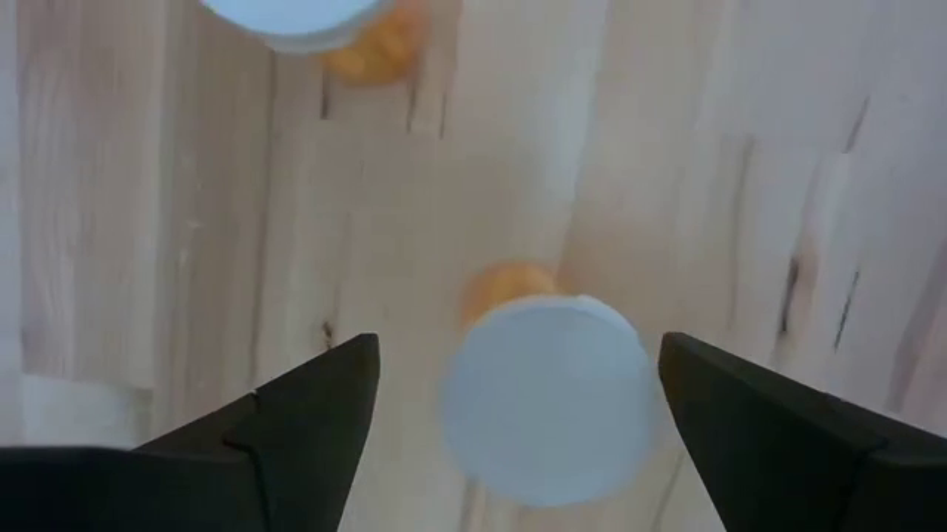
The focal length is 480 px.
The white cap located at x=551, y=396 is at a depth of 10cm.
